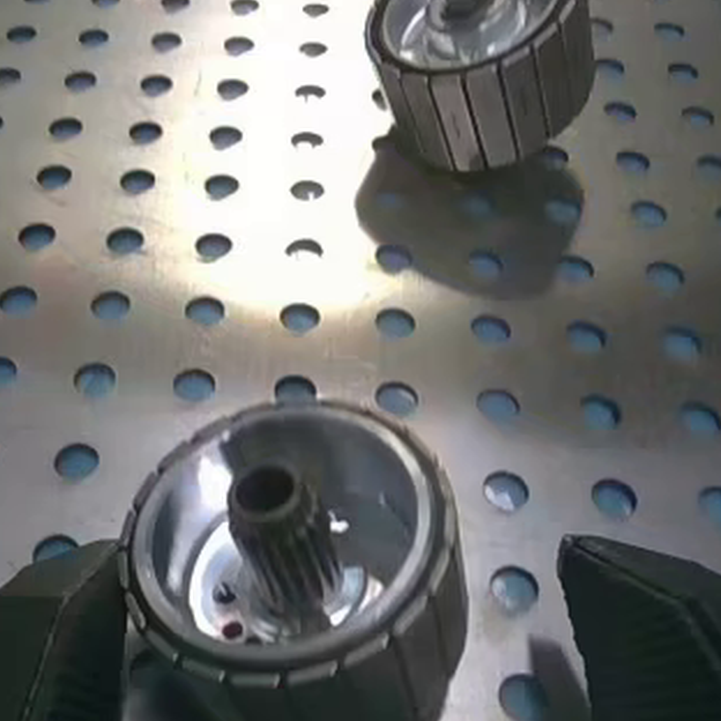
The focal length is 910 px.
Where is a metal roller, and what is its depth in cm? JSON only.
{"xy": [481, 28], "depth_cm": 14.7}
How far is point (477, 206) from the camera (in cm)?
16.2
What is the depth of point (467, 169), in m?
0.168
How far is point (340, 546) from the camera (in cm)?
10.1
